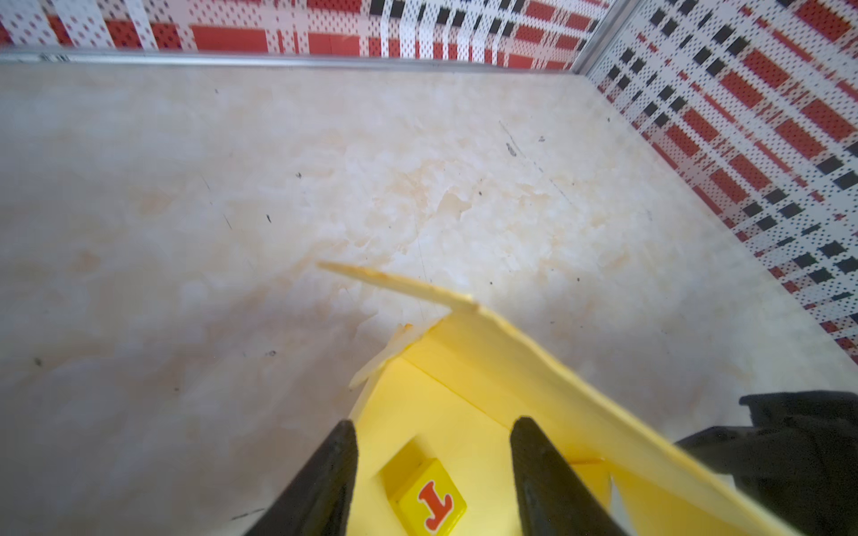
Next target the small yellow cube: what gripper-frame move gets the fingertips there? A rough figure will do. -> Left by 0 centimeters, then down by 9 centimeters, then forward by 3 centimeters
